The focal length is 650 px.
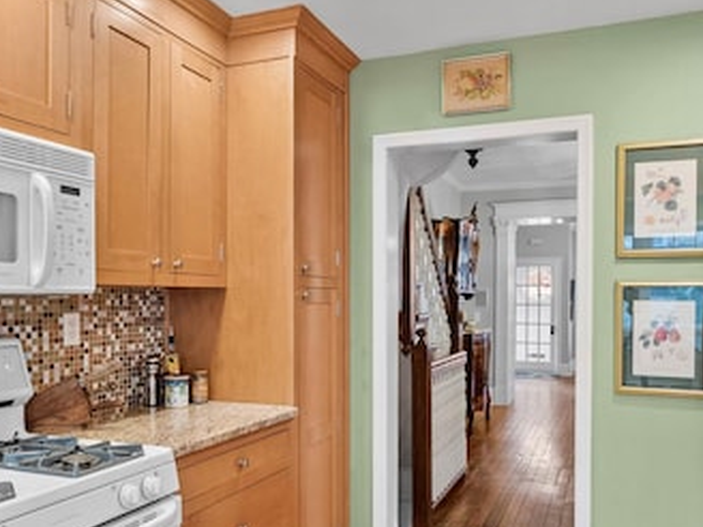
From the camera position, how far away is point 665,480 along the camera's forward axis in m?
2.60

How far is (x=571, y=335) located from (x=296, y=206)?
8.92 meters

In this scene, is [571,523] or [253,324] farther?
[571,523]

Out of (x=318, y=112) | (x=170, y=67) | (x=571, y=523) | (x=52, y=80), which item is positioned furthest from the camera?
(x=571, y=523)

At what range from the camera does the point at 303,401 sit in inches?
108

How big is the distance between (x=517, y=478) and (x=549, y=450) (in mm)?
937

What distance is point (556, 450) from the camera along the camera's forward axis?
546cm

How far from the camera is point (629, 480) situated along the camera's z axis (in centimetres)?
266

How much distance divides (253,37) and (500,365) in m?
6.12

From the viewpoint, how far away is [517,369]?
10.9m

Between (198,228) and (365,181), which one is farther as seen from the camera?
(365,181)

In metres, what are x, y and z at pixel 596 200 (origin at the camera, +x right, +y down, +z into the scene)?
(1.04, -0.26, 2.76)

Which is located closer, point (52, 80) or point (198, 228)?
point (52, 80)

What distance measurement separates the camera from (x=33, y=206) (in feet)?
5.85

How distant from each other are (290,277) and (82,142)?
0.94 m

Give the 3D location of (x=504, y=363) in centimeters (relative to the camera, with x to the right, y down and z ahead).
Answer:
(191, 125, 801)

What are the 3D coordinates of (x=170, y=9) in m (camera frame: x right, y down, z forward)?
(-0.66, -0.93, 2.46)

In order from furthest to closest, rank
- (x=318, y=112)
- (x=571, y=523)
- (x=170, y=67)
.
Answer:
(x=571, y=523) > (x=318, y=112) > (x=170, y=67)

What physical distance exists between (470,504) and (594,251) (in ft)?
6.94

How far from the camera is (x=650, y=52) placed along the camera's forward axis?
270 centimetres

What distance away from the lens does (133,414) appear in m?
2.42

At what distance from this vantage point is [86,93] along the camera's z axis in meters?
2.07

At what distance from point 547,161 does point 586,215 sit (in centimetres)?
355
